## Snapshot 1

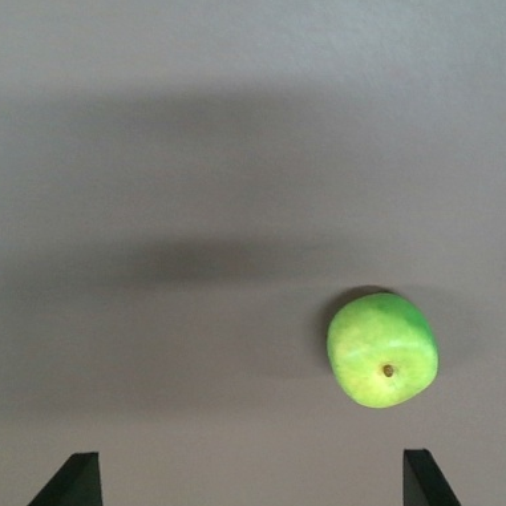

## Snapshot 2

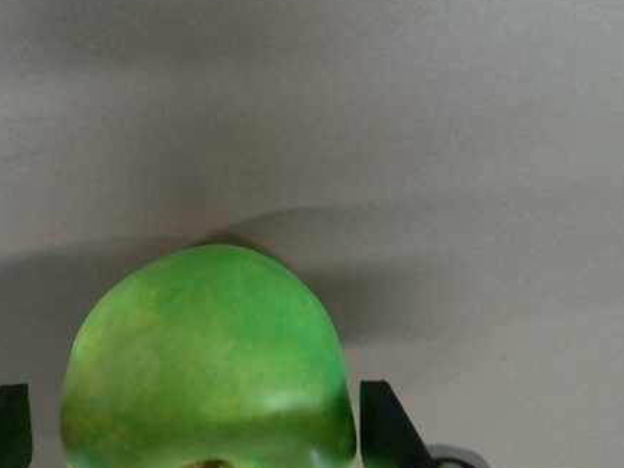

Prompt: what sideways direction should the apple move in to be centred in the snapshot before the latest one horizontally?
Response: left

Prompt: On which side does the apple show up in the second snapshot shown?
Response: left

